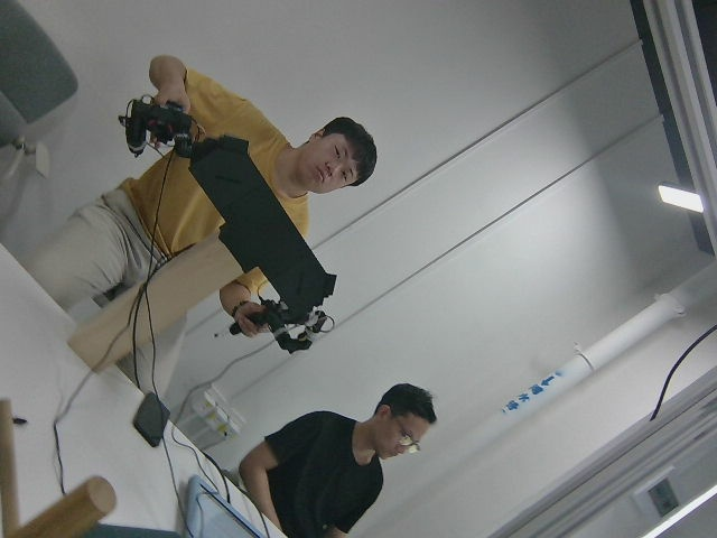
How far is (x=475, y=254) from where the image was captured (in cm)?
278.9

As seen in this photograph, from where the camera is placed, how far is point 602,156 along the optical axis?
2.773 metres

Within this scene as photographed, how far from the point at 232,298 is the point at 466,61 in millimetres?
1631

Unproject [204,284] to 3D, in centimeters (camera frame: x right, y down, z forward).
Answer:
(-34.1, 2.7, 115.1)

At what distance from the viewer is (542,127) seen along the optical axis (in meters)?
2.654

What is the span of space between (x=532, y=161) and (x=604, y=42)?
0.670 meters

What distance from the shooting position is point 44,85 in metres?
1.905

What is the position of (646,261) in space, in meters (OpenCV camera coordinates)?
(1.680, -0.060, 3.039)

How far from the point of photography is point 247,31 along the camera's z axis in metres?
2.194

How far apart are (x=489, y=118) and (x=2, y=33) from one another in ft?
6.642

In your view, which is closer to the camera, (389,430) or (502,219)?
(389,430)

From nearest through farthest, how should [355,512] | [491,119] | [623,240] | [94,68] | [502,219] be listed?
[355,512]
[94,68]
[491,119]
[502,219]
[623,240]

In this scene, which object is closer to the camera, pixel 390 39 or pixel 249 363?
pixel 390 39

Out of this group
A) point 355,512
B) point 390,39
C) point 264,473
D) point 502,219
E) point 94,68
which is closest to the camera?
point 264,473

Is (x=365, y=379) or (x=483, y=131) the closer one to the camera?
(x=483, y=131)

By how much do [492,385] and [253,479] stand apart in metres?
1.719

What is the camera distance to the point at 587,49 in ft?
8.474

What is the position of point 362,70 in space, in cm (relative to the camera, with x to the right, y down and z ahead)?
(1.5, -91.6, 236.3)

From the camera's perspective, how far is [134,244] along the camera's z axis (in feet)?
4.910

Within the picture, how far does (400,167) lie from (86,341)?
5.767 feet

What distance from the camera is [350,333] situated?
2763 millimetres

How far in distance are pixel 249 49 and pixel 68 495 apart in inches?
87.24

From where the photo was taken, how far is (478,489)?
8.695 feet
